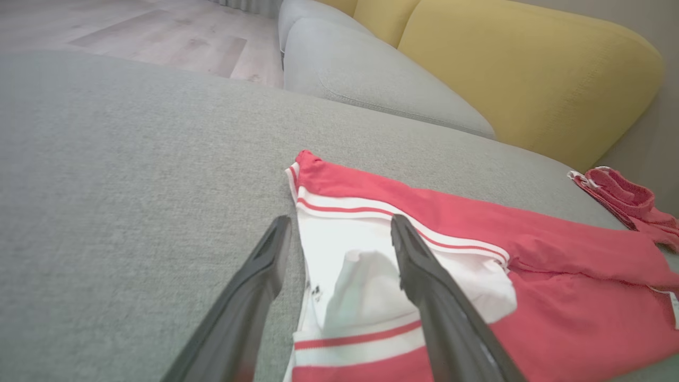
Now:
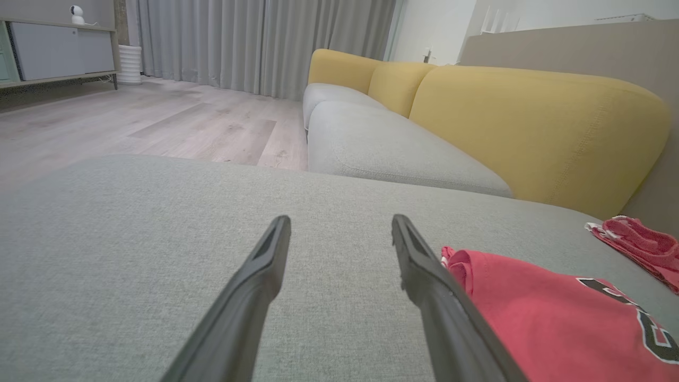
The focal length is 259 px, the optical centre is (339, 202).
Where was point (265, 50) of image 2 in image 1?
out of view
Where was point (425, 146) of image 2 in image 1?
[416, 79]
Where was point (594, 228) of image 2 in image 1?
[577, 176]
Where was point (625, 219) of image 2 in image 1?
[607, 170]
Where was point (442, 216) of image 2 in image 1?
[439, 150]
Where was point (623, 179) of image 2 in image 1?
[603, 134]
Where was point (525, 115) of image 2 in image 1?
[524, 55]
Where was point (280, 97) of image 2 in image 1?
[252, 11]
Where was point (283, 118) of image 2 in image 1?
[255, 36]
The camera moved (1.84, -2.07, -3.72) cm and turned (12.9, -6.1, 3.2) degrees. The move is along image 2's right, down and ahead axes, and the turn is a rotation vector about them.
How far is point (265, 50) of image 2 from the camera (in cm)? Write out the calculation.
Same point in image 1: out of view, so can't triangulate
Depth: about 326.3 cm
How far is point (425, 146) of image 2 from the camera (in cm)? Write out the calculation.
Same point in image 1: (416, 79)
Lens distortion: small
Without the rotation = (416, 79) rotated by (-12.9, 6.1, -3.2) degrees = (435, 137)
Disparity in x = 435 - 425 = 10 px
Pixels from centre = 435 - 339 = 96 px
Depth = (focal length * move right - pixels from centre * move ahead) / disparity = (259 * 1.84 - 96 * (-3.72)) / 10 = (476.56 - (-357.12)) / 10 = 833.68 / 10 = 83.4 cm
